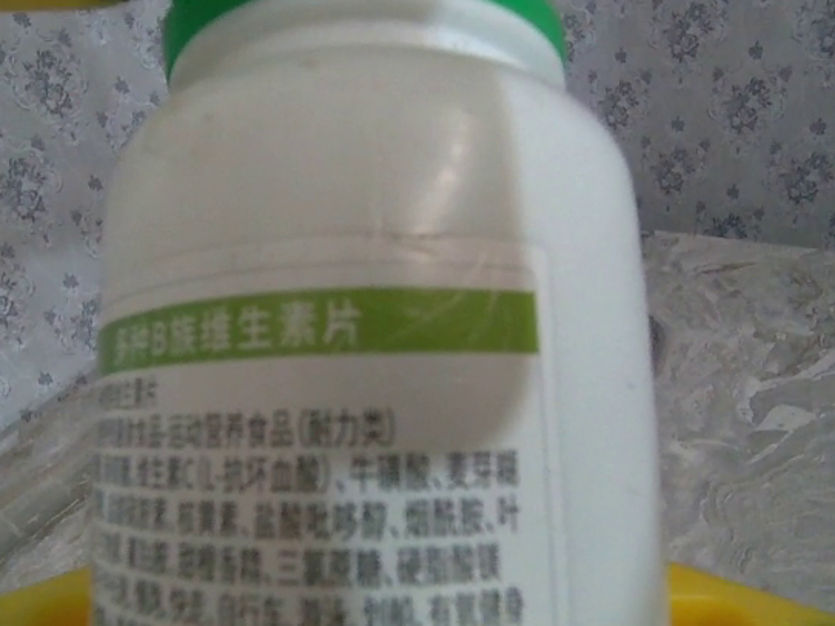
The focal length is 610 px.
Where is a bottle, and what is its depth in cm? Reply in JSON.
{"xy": [378, 450], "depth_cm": 4.4}
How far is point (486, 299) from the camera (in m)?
0.05
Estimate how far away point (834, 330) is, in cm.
42.4
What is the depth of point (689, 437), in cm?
36.8
